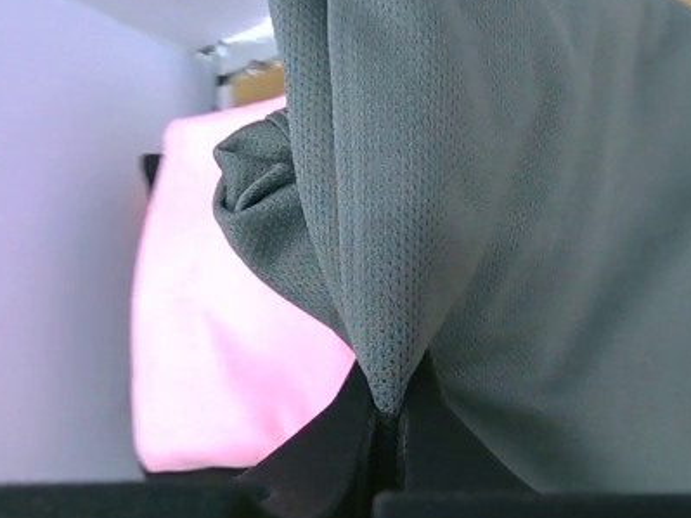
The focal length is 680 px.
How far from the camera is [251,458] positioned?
1.085ft

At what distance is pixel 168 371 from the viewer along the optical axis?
1.209 feet

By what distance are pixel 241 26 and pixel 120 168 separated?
131 millimetres

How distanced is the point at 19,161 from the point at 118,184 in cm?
6.4

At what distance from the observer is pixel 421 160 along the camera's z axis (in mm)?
104

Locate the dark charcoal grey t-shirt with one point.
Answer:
[560,198]

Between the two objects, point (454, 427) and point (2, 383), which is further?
point (2, 383)

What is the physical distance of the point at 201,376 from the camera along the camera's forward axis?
355mm

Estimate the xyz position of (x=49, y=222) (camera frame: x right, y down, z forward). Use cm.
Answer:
(-17.3, -2.1, 42.2)

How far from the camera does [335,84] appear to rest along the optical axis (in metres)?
0.109

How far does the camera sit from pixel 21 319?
0.401m

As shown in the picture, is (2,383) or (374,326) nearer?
(374,326)

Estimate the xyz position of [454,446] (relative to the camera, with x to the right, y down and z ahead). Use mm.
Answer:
(14, 25, 88)

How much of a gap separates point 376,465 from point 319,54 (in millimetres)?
65

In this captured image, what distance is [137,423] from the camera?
38.1cm

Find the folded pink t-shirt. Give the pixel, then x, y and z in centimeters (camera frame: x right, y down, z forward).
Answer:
[206, 354], at (-7.0, 4.9, 35.6)

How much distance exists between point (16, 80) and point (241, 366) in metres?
0.223

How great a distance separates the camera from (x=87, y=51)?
1.511 feet
